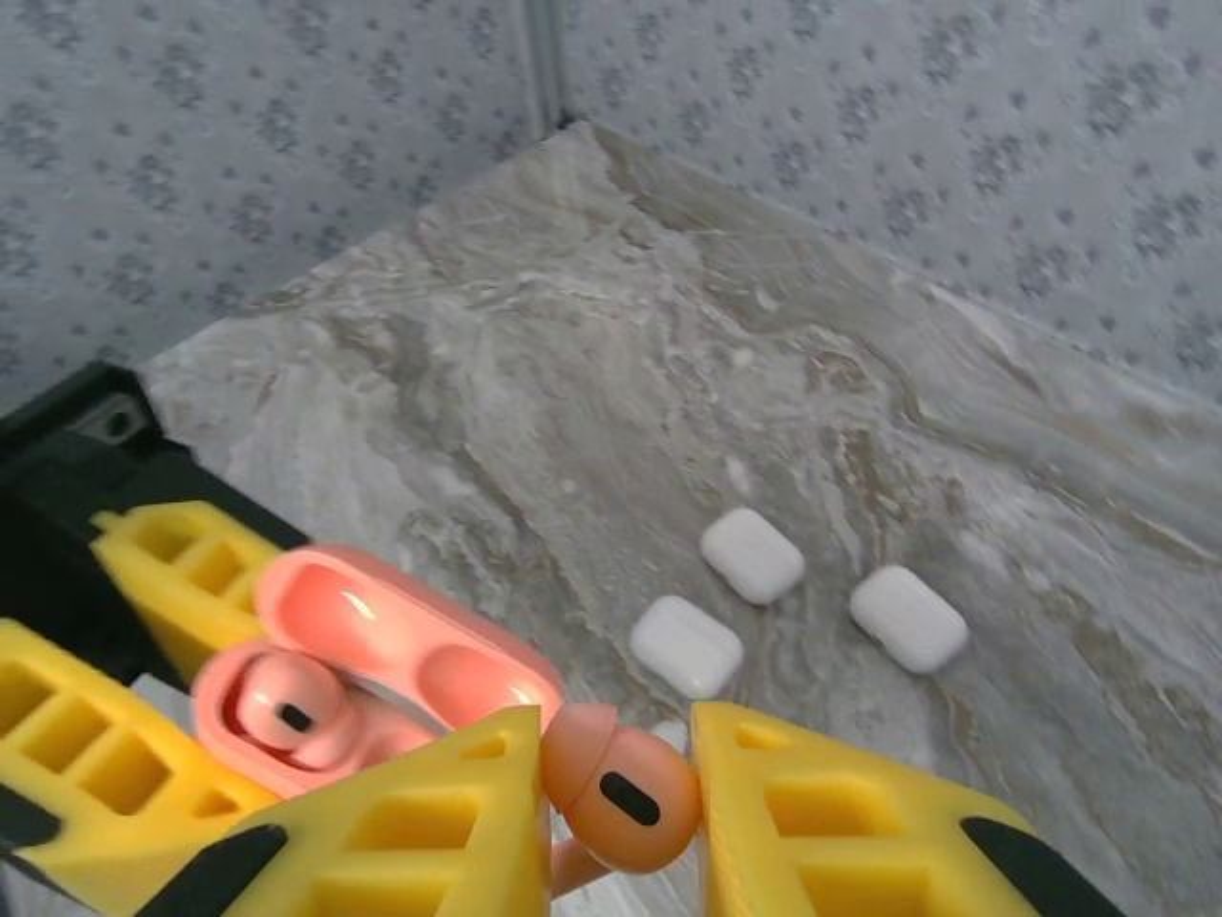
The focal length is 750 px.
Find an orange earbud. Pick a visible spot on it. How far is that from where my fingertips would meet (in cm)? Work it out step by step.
Where the fingertips would meet: pixel (622, 741), depth: about 9.4 cm
Orange earbud: pixel (294, 707), depth: about 12.6 cm
Forward = object depth - fingertip depth = 12.6 - 9.4 = 3.2 cm
Right of the fingertips: about -5.6 cm
Down from the fingertips: about 0.7 cm
Distance = sqrt(forward^2 + right^2 + down^2) = sqrt(3.2^2 + (-5.6)^2 + 0.7^2) = 6.5 cm
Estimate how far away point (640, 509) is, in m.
0.49
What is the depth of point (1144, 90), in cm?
44.1
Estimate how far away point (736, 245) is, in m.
0.65
